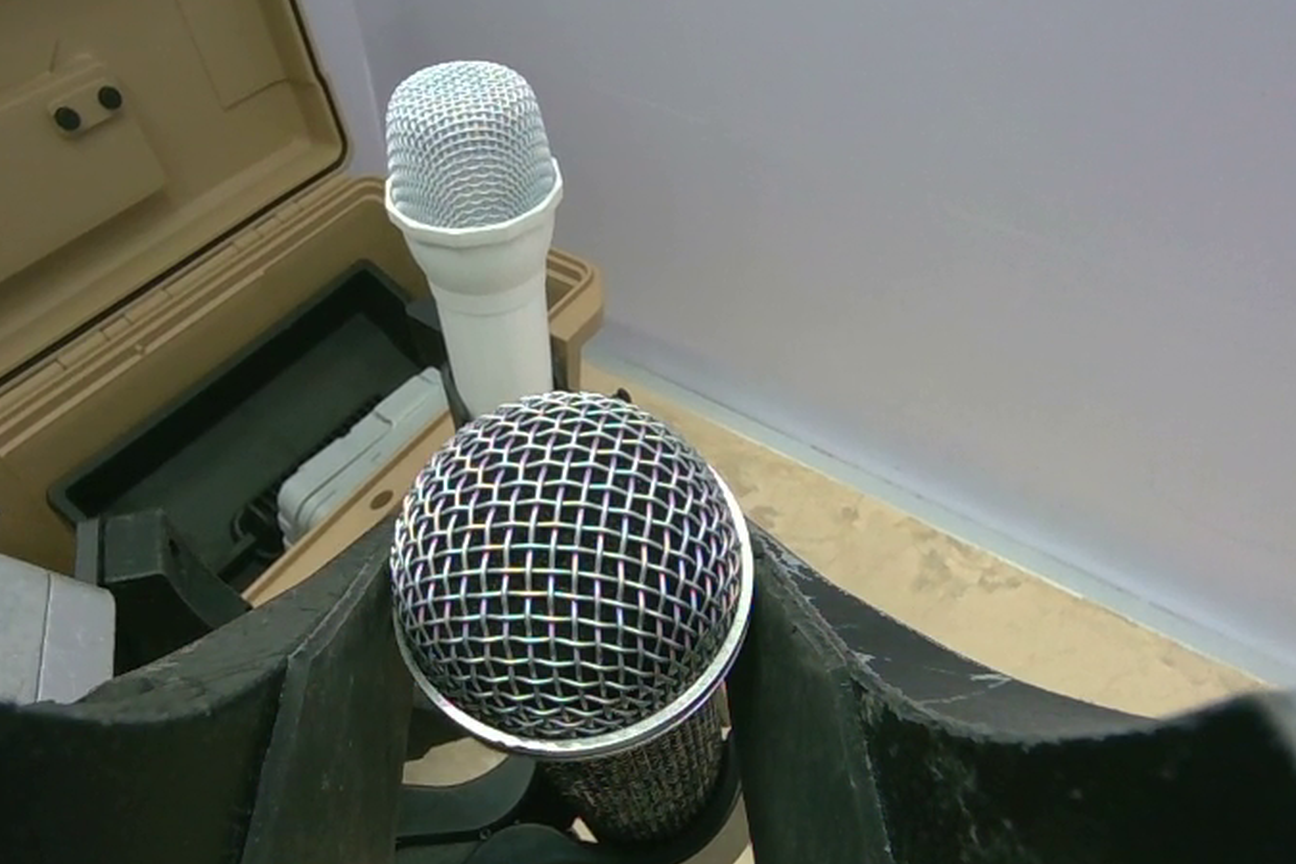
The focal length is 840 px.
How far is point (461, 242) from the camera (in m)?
0.223
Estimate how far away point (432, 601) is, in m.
0.107
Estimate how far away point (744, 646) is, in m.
0.121
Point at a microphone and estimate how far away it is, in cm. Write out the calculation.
Location: (571, 536)
Edges: (481, 739), (705, 463)
Apparent size = sqrt((705 - 481)**2 + (739 - 463)**2) = 355 px
True size ~ 4.7 cm
Depth = focal length * true size / apparent size = 840 * 4.7 / 355 = 11.1 cm
